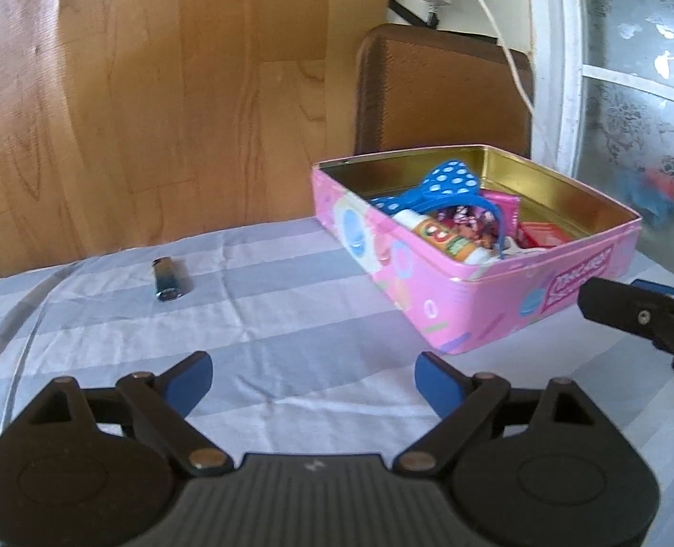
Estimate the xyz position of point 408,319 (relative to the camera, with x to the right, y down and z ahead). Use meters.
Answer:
(0.055, 0.035, 0.266)

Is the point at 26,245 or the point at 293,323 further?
the point at 26,245

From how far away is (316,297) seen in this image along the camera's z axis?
295 mm

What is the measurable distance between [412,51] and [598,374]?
0.42m

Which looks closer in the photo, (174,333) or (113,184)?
(174,333)

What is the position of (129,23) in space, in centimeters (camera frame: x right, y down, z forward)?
(-21.9, -27.4, 26.5)

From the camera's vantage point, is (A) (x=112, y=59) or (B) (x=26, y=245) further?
(B) (x=26, y=245)

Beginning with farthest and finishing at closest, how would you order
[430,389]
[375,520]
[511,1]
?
[511,1]
[430,389]
[375,520]

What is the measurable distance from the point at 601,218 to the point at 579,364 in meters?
0.24

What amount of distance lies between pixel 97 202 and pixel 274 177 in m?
0.23

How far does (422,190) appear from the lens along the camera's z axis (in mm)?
367

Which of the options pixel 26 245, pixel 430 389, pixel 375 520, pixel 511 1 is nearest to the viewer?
pixel 375 520

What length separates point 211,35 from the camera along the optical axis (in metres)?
0.31

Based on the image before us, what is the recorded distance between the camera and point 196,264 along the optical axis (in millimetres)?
356

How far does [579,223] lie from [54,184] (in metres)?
0.66

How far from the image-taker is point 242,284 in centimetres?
31.8

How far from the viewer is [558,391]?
3.19 inches

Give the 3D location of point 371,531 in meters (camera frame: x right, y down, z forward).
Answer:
(0.006, 0.039, 0.043)

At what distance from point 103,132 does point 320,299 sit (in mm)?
310

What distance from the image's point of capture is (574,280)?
252 mm

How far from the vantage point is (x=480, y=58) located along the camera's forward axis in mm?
436

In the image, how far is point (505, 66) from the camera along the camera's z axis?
0.46 metres

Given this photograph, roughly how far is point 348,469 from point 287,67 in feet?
1.40
